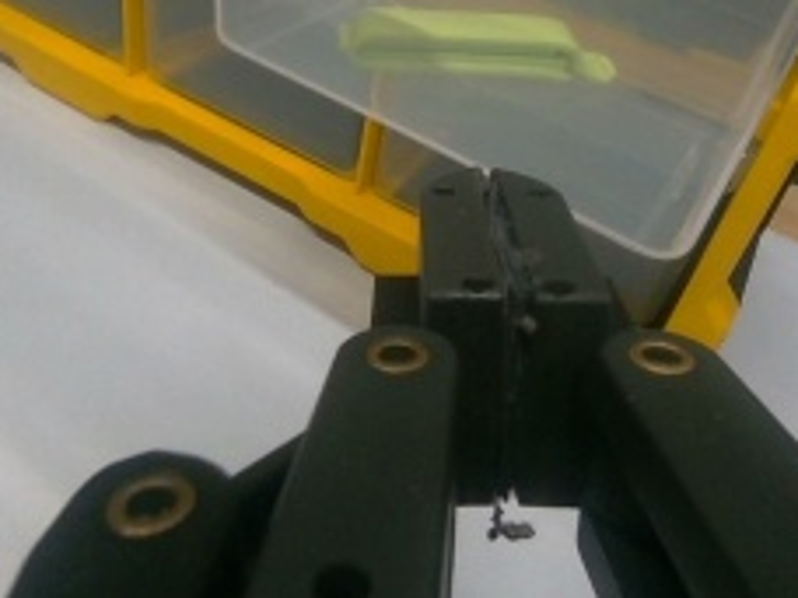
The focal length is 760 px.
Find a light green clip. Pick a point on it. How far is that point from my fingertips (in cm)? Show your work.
Where the fingertips would meet: pixel (468, 239), depth: about 11.2 cm
Light green clip: pixel (477, 43), depth: about 14.1 cm
Forward = object depth - fingertip depth = 14.1 - 11.2 = 2.9 cm
Right of the fingertips: about 0.4 cm
Down from the fingertips: about -3.4 cm
Distance = sqrt(forward^2 + right^2 + down^2) = sqrt(2.9^2 + 0.4^2 + (-3.4)^2) = 4.5 cm
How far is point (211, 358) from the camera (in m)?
0.25
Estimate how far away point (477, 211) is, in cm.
10.9
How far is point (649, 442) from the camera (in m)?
0.06
